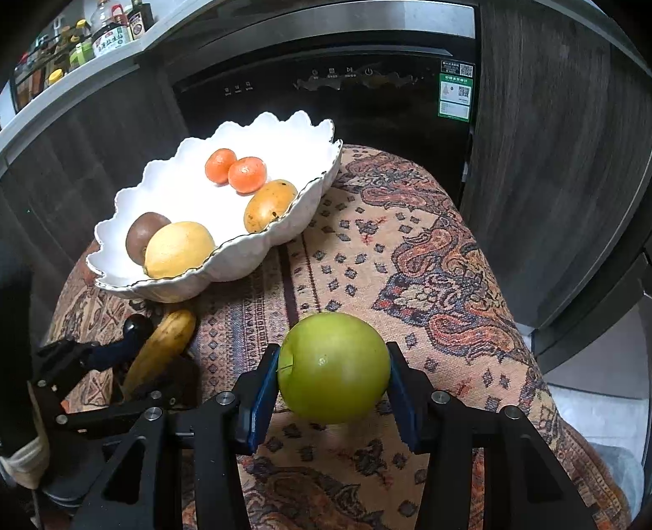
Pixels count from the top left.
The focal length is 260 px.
depth at the point at (523, 335): 54.4 centimeters
the point at (397, 257) distance from viewpoint: 19.4 centimeters
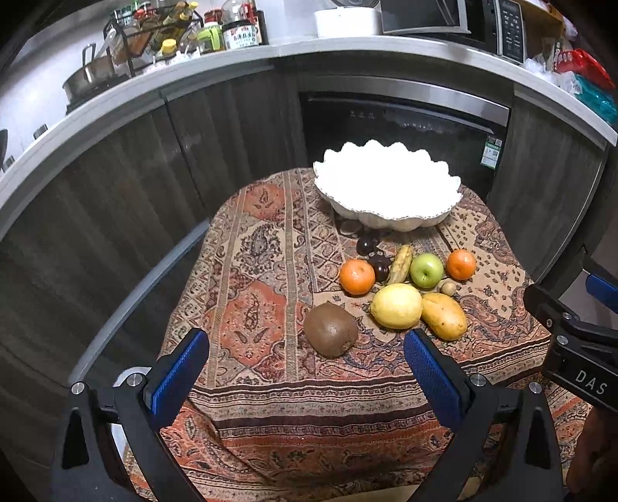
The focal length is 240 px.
depth at the point at (368, 104): 52.0 centimeters
the point at (212, 238) distance from viewpoint: 43.3 centimeters
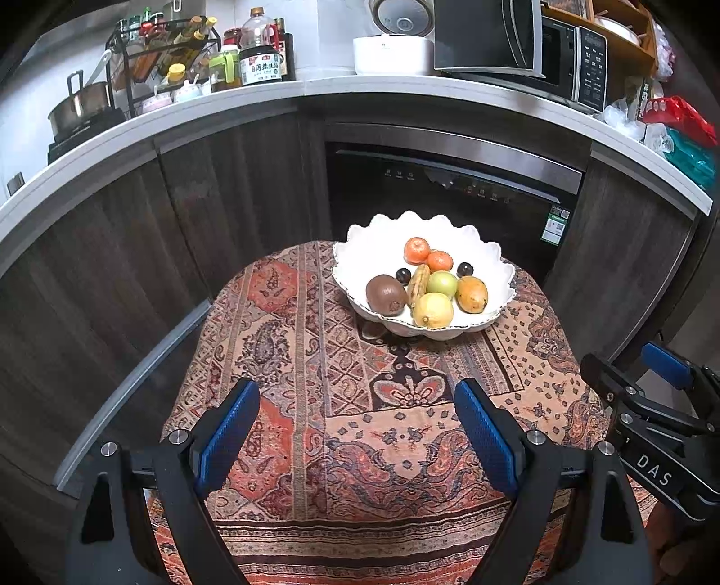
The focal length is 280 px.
depth at the point at (308, 340): 38.6 centimeters
the point at (488, 219) distance from viewpoint: 53.9 centimeters
